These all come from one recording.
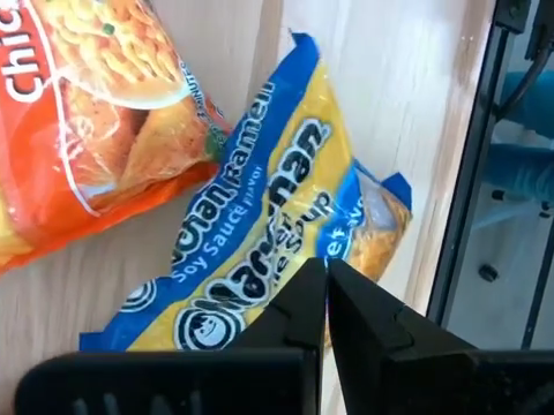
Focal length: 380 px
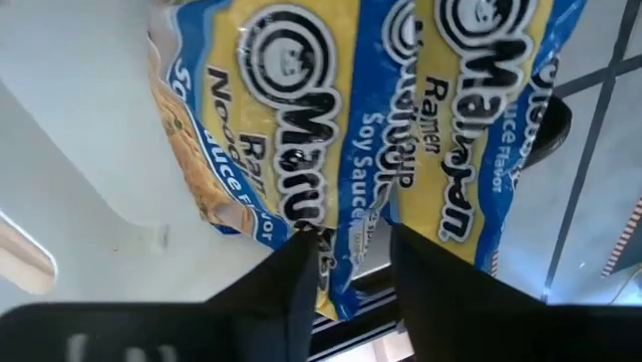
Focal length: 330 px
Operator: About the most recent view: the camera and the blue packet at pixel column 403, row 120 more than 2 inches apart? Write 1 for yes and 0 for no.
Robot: 1
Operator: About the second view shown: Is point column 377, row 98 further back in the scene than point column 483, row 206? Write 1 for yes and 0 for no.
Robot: 0
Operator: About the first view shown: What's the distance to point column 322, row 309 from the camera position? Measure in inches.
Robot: 2.9
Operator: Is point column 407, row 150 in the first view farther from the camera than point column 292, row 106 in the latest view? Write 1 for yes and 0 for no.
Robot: 1
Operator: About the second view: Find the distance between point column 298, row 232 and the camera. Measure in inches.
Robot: 3.8
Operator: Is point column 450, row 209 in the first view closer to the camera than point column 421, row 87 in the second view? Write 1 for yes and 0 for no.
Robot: 0
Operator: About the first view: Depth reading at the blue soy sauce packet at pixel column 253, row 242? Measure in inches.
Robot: 4.9
